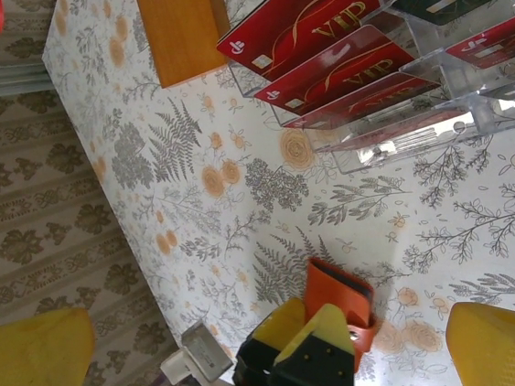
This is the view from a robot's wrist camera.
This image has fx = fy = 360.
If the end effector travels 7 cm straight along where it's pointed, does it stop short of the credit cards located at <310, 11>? yes
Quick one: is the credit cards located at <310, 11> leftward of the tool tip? no
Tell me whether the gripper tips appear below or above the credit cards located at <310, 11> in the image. below
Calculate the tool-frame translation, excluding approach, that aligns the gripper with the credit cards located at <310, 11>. 2.1 cm right / 7.6 cm up
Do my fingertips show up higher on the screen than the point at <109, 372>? yes
